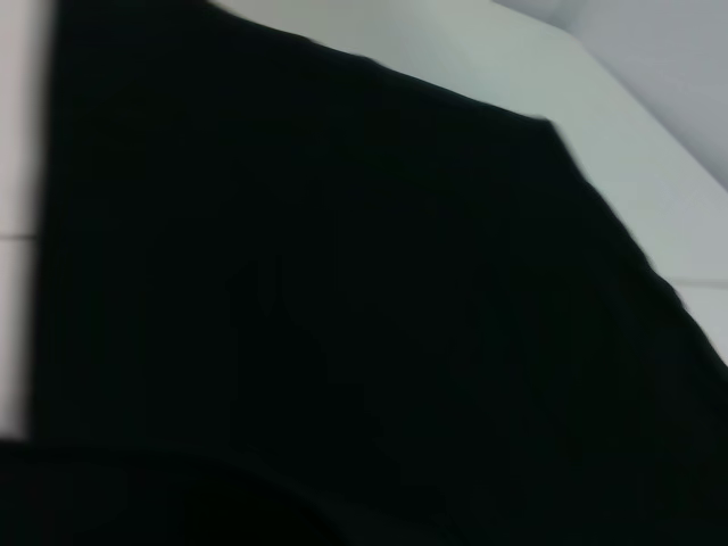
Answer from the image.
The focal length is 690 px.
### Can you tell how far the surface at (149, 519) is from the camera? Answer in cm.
25.0cm

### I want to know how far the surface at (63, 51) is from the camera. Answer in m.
0.431m

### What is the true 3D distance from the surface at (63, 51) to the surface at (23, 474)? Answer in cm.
28.8cm

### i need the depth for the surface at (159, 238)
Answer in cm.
35.2cm

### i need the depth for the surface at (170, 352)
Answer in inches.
12.0in

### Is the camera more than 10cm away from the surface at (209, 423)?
yes

